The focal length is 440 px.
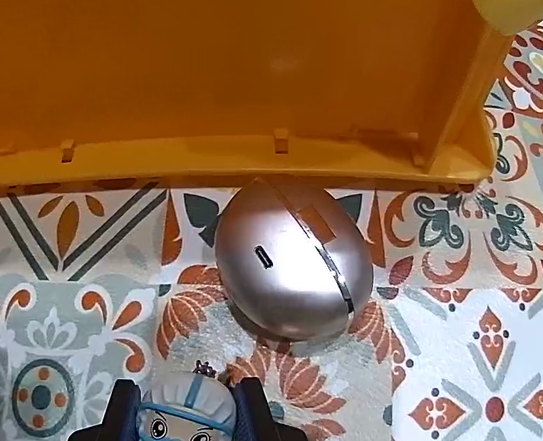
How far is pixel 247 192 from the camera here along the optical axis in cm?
16.3

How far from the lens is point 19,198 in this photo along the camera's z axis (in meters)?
0.192

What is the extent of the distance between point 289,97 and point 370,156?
4.3 centimetres

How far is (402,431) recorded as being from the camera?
5.74 inches

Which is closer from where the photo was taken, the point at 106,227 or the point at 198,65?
the point at 198,65

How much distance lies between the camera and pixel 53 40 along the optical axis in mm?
124

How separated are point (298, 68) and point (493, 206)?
114 mm

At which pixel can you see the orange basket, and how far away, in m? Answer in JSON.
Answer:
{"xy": [180, 41], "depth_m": 0.133}

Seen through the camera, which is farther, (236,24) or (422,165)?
(422,165)

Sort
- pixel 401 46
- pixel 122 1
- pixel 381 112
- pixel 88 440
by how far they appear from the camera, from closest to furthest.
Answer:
pixel 88 440 < pixel 122 1 < pixel 401 46 < pixel 381 112

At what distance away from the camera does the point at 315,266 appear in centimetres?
14.4

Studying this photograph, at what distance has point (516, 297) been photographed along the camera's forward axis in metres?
0.170

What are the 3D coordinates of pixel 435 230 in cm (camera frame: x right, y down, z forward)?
(7.2, 0.3, 18.4)

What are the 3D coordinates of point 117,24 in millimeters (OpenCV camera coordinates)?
(-44, -63, 122)

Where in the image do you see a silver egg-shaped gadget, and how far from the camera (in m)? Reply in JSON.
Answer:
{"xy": [291, 266], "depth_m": 0.145}

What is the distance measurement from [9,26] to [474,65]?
0.146 metres

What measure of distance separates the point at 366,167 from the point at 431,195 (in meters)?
0.037

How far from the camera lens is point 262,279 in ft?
0.477

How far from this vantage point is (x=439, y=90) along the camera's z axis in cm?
14.8
